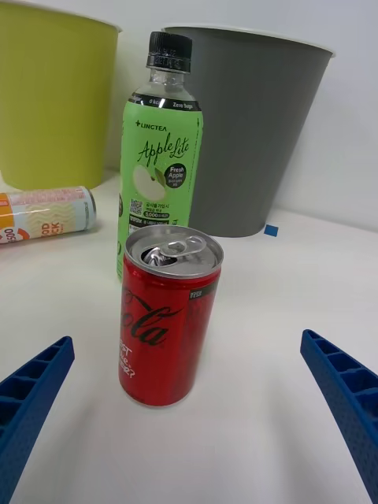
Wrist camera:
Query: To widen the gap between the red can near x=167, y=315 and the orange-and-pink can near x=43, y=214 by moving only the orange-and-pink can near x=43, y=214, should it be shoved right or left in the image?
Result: left
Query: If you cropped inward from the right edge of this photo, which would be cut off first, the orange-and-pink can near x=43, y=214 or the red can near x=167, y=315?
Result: the red can
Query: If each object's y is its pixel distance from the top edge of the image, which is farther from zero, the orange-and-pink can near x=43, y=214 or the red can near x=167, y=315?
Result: the red can
